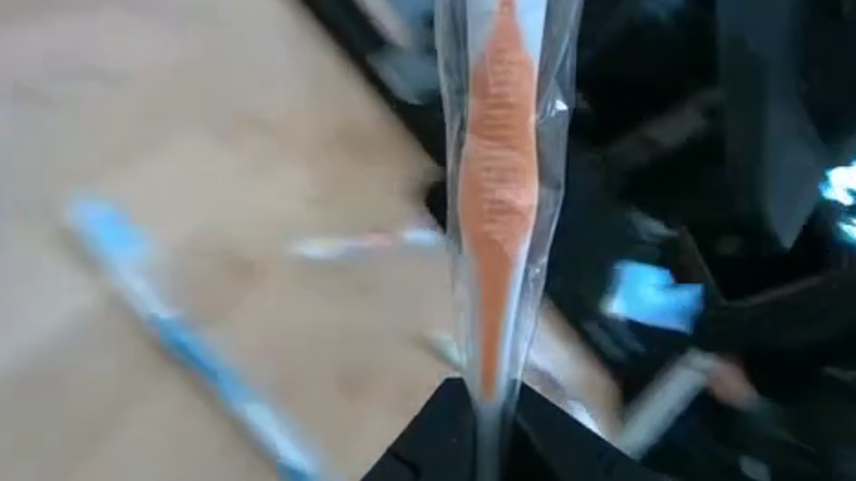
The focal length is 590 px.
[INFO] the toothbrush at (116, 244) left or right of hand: Left
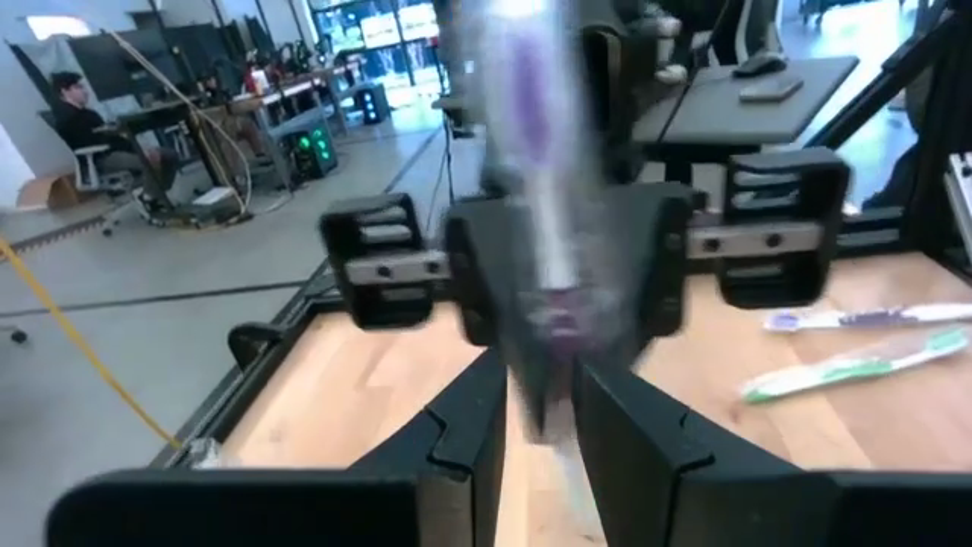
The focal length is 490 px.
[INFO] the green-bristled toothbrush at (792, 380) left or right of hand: Right
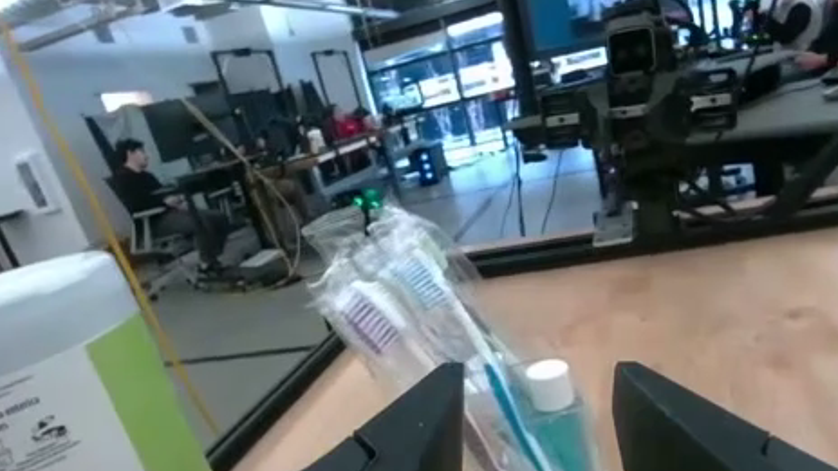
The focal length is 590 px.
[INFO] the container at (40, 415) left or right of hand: Left
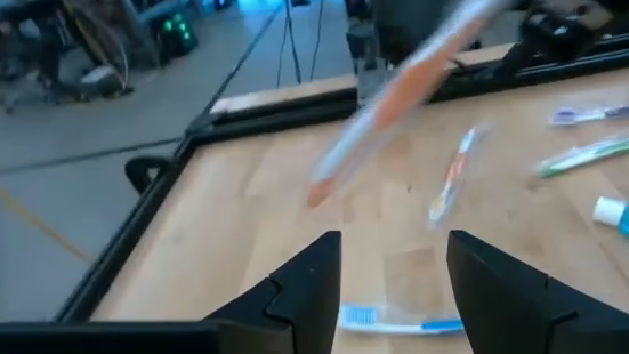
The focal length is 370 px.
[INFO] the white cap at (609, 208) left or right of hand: Right
